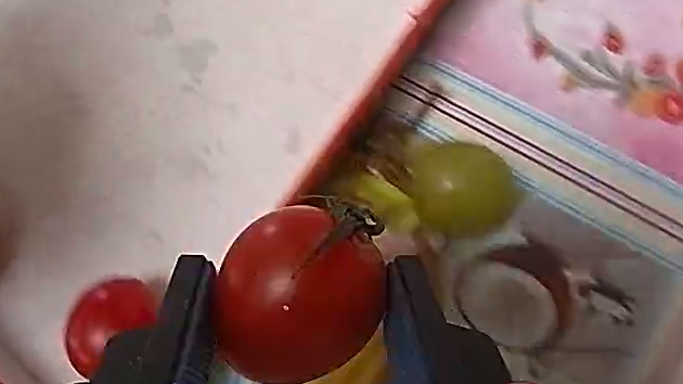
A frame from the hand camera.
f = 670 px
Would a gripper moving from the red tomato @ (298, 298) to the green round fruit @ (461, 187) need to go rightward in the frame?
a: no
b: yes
b
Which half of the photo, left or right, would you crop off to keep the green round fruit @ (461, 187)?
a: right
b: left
b
